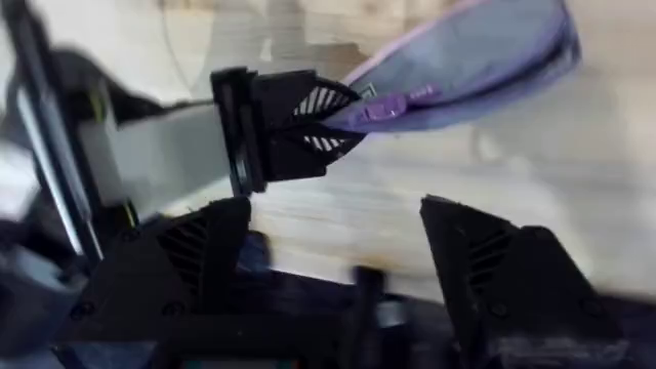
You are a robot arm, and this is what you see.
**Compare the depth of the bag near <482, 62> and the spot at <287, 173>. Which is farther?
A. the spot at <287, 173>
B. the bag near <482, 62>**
A

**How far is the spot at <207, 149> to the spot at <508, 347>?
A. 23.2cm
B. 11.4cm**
A

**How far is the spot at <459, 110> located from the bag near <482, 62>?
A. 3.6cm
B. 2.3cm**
A

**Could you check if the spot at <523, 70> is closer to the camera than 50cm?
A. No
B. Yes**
B

